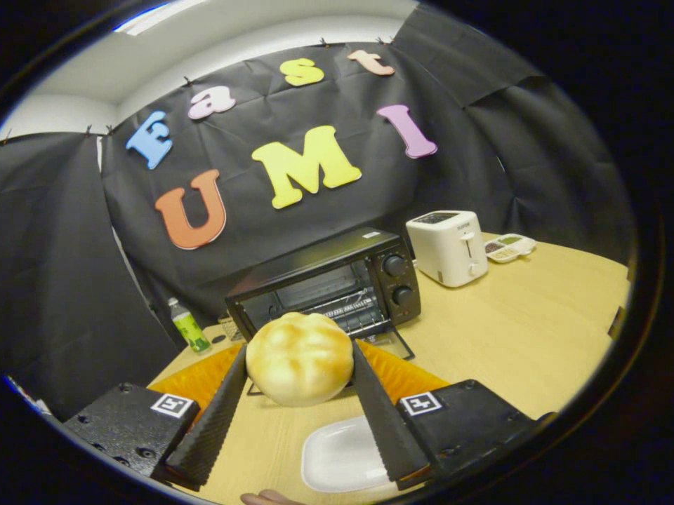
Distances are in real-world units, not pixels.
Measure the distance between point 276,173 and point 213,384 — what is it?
32.34 inches

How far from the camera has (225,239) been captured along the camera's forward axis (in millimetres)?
761

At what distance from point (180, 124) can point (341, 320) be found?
1.16 metres

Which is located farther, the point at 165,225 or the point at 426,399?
the point at 165,225

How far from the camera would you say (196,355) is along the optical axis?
48.7 centimetres

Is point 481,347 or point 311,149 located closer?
point 481,347

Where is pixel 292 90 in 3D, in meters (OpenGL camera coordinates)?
(-0.155, 0.849, -0.771)

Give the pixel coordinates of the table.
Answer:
(519, 336)

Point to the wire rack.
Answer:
(350, 308)

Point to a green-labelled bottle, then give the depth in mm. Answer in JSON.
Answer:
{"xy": [188, 325], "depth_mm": 495}

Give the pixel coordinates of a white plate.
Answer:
(335, 459)

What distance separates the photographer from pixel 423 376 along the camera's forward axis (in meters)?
0.09

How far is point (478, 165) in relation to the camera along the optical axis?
31.92 inches

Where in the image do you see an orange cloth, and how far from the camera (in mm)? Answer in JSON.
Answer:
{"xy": [399, 371], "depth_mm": 101}

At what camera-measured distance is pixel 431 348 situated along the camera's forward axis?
32.3 centimetres

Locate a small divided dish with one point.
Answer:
(510, 246)

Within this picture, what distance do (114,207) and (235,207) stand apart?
2.074 ft

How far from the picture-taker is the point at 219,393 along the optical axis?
0.232 ft

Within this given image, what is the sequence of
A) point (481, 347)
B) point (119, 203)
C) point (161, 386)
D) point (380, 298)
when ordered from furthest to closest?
point (119, 203) → point (380, 298) → point (481, 347) → point (161, 386)

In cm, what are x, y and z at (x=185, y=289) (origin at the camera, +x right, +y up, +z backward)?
(-58.8, -16.4, -75.1)

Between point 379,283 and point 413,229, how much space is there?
0.25 meters

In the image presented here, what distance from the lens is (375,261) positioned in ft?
1.22

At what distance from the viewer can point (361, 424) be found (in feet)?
0.67
